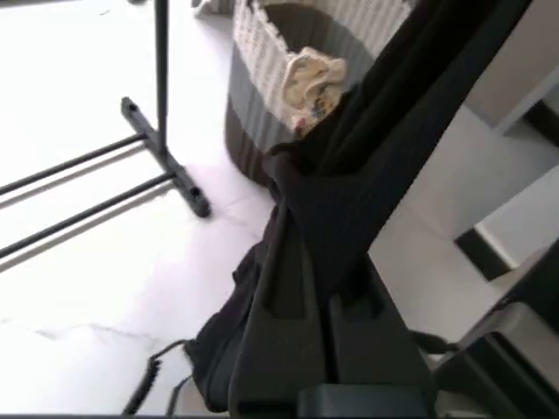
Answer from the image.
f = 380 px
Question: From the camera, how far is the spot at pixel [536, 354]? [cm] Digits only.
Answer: 36.6

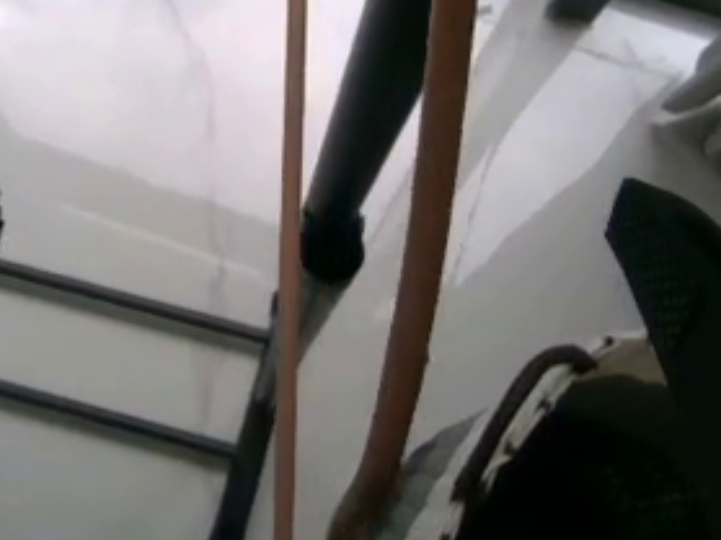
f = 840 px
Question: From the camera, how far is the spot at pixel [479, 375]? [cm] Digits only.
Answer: 106.3

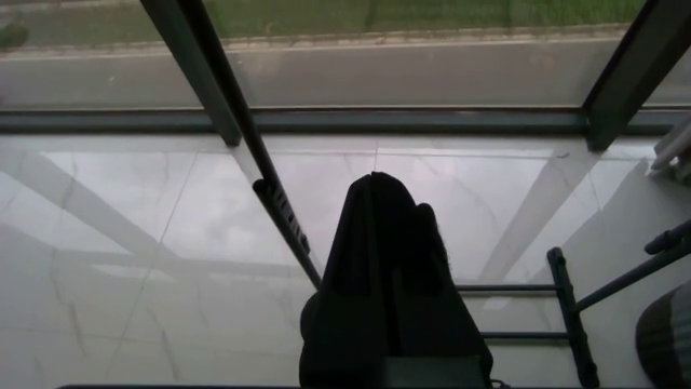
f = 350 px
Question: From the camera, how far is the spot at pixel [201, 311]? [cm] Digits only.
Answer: 115.6

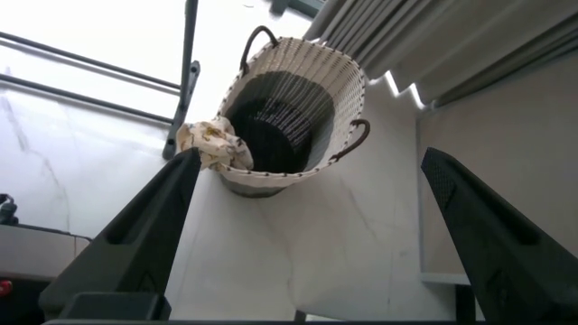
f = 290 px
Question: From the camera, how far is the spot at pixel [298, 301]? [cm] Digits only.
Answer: 105.6

